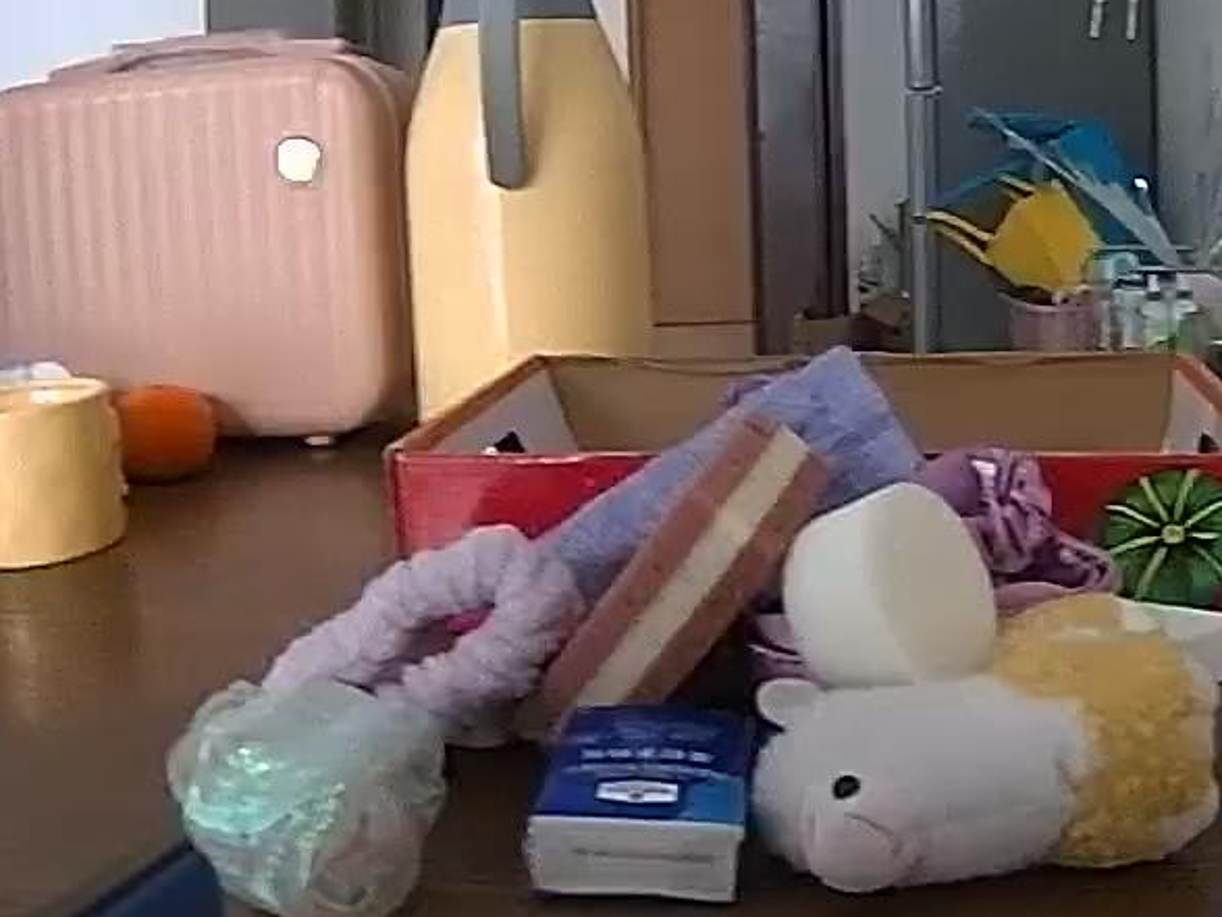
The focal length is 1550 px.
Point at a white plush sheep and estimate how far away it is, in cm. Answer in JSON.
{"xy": [917, 780], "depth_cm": 36.6}
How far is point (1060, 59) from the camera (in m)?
3.294
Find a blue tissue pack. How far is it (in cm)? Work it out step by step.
Position in the image: (641, 795)
Edge pixels: (535, 797), (746, 811)
Span in pixels = sqrt((746 - 535)^2 + (811 - 797)^2) = 211 px
Physical span: about 5.4 cm
Distance from the camera = focal length * physical span / span in pixels = 1550 * 5.4 / 211 = 39.7 cm
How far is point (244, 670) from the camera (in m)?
0.555
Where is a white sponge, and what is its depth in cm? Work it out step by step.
Position in the image: (896, 583)
Edge pixels: (782, 594), (987, 577)
Span in pixels = sqrt((987 - 782)^2 + (594 - 577)^2) = 206 px
Physical span: about 5.9 cm
Distance from the camera = focal length * physical span / span in pixels = 1550 * 5.9 / 206 = 44.4 cm
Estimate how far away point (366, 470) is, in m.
0.850
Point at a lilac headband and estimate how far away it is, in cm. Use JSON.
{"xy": [449, 624], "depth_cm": 45.3}
